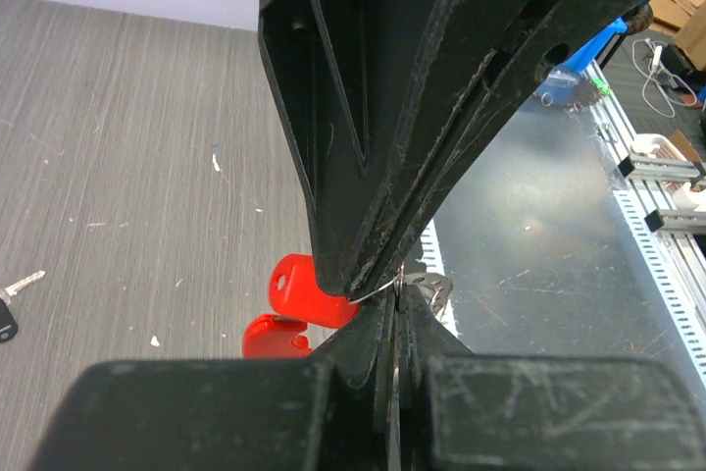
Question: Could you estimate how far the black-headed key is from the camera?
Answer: 15.3 inches from the camera.

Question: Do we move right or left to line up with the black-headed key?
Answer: That's left.

